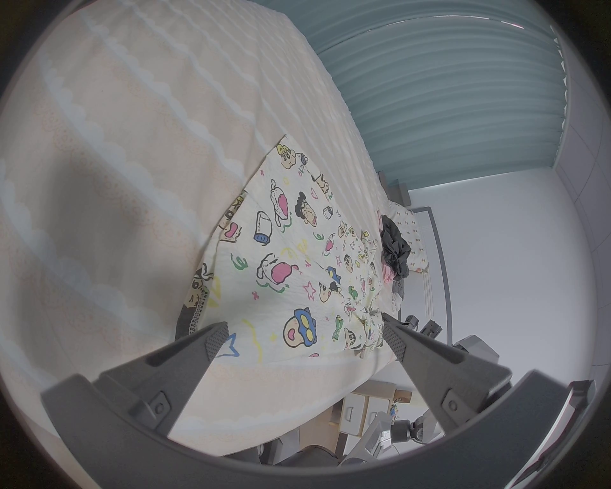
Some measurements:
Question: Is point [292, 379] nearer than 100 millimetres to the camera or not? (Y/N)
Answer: N

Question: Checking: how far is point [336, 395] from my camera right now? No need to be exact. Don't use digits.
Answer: two hundred sixty-eight millimetres

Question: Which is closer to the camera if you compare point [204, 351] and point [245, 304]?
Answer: point [204, 351]

